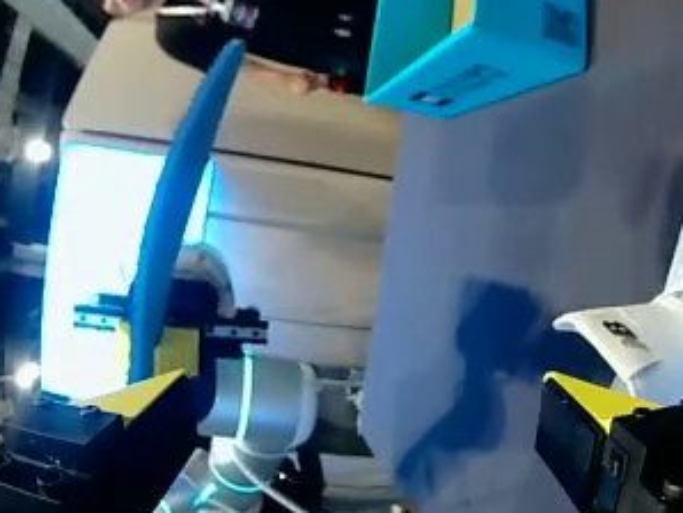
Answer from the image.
Seen from the camera, which is farther off, the surface at (603, 504) or the surface at (5, 168)?
Answer:
The surface at (5, 168)
How far is the surface at (232, 191) from me, looking through this camera?
Answer:
1.93 m
Which is nearer in depth, the surface at (92, 243) or the surface at (399, 431)?
Answer:
The surface at (399, 431)
Distance from camera to the surface at (3, 317): does it exceed 7 m? Return a boolean.
Answer:
False
